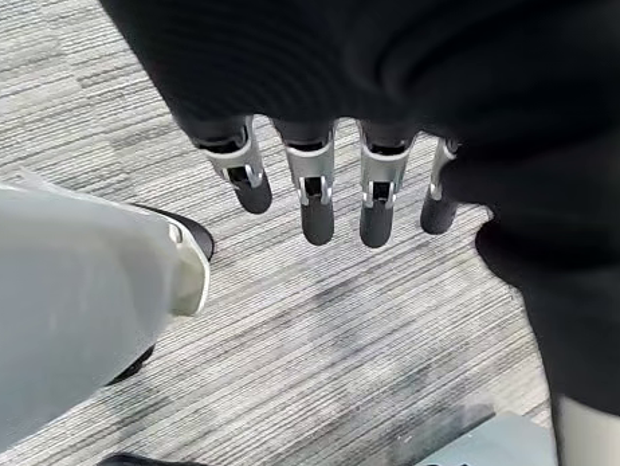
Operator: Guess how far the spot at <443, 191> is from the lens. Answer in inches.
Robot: 3.3 in
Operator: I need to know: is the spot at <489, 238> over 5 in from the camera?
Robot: Nope
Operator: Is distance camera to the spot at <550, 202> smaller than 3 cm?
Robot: Nope
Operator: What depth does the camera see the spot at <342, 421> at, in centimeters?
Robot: 56.2 cm
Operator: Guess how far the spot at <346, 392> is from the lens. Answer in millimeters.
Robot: 561 mm
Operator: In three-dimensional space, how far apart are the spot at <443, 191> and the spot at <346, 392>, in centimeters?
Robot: 53.2 cm
